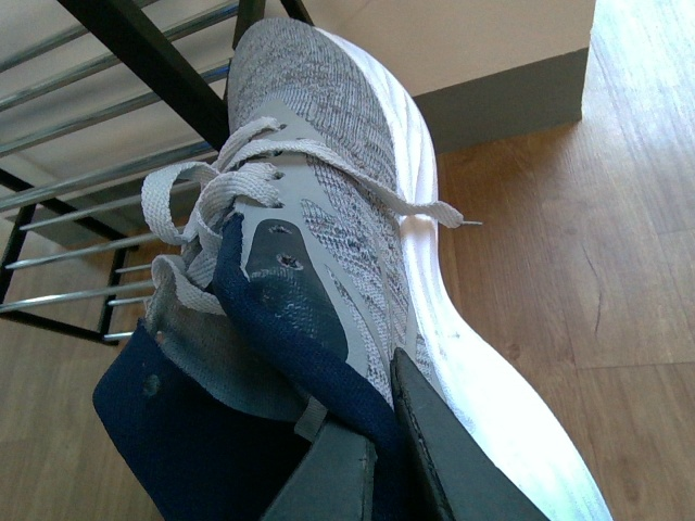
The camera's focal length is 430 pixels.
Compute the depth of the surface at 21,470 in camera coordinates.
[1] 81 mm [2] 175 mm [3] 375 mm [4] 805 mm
4
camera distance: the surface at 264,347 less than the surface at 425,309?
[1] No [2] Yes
2
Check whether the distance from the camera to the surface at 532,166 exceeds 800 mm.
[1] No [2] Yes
1
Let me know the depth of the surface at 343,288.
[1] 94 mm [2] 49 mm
1
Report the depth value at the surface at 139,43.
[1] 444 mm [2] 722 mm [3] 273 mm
3
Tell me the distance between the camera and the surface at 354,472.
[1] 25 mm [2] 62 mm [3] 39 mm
2
